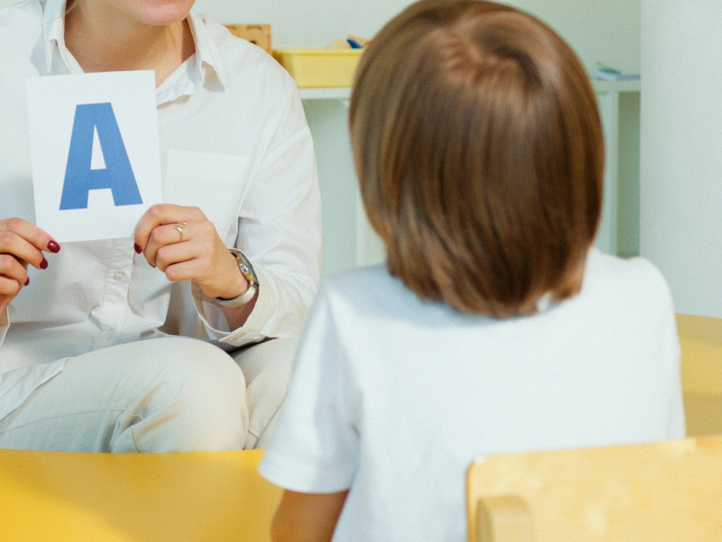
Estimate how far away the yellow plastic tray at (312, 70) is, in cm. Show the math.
Edge pixels: (273, 56), (360, 56)
Actual span ≈ 23.6 cm
Span in the image = 360 - 273 = 87 px
Focal length ≈ 1230 px
Distance = focal length * actual span / span in the image = 1230 * 23.6 / 87 = 333.7 cm
